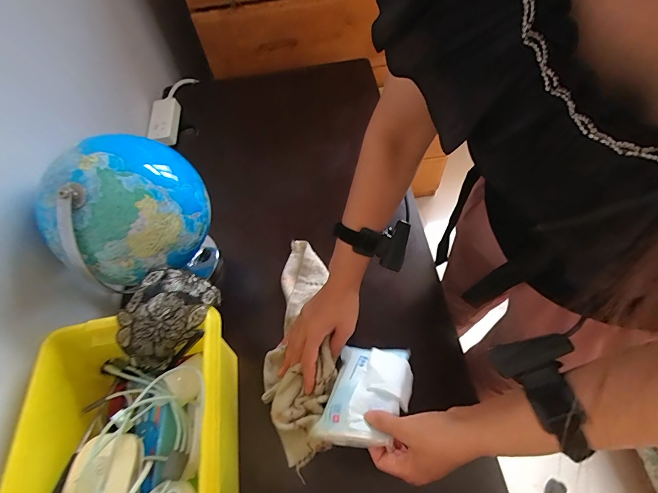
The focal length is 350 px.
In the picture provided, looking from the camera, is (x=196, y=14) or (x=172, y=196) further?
(x=196, y=14)

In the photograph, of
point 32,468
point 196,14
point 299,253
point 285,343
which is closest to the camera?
point 32,468

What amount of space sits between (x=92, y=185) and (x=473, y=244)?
1.935 feet

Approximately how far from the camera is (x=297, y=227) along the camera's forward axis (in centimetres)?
91.8

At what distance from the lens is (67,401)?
38.8cm

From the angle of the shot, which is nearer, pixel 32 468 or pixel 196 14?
pixel 32 468

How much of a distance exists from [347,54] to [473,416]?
0.88 metres

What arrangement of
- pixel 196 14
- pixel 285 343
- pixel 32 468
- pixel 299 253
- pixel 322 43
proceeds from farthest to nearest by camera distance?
pixel 322 43
pixel 196 14
pixel 299 253
pixel 285 343
pixel 32 468

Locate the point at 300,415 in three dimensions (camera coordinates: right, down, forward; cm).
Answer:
(-3.8, 22.6, 46.2)

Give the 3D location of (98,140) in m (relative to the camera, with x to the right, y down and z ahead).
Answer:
(-0.272, -0.125, 0.407)

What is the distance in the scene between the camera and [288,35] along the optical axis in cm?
88.9

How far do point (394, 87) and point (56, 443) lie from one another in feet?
1.71

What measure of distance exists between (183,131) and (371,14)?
0.54m

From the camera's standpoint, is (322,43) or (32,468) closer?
(32,468)

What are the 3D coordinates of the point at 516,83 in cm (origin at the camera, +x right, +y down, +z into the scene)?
(11.9, -10.4, 21.9)

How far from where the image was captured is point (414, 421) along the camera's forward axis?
1.168 ft

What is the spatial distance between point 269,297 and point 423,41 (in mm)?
741

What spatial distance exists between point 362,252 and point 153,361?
10.95 inches

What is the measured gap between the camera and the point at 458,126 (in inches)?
10.28

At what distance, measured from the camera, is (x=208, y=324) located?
0.39m

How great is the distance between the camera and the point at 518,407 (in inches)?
12.41

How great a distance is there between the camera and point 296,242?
24.17 inches

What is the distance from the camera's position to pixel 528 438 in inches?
11.83
